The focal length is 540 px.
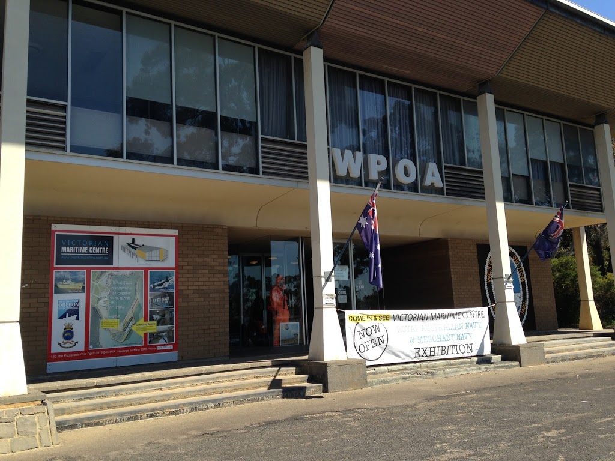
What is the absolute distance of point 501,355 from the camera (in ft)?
41.4

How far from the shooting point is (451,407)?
7.75 meters

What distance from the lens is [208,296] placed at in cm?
1212

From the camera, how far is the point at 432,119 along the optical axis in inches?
558

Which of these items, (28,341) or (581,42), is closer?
(28,341)

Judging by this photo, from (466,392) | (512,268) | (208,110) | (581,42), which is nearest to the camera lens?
(466,392)

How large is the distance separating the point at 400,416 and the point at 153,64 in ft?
25.3

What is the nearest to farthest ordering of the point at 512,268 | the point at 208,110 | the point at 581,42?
the point at 208,110, the point at 581,42, the point at 512,268

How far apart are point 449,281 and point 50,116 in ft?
39.0

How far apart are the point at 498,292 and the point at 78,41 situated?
10519mm

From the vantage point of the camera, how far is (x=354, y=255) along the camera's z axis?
16562 millimetres

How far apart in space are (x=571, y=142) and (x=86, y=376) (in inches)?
598

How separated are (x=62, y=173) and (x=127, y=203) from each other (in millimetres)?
1954

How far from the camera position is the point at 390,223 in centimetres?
1550

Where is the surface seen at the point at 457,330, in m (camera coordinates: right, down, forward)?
(3.36, 2.24, 12.12)

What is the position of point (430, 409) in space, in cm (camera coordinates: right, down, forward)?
(175, 255, 770)

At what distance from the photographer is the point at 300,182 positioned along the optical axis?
38.1 feet

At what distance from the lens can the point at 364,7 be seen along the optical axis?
10.8 metres

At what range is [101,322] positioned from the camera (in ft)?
35.5

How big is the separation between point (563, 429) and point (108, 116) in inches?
337

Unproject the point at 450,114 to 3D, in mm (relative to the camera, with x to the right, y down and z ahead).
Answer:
(3855, -3127, 14562)

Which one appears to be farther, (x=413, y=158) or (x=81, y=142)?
(x=413, y=158)
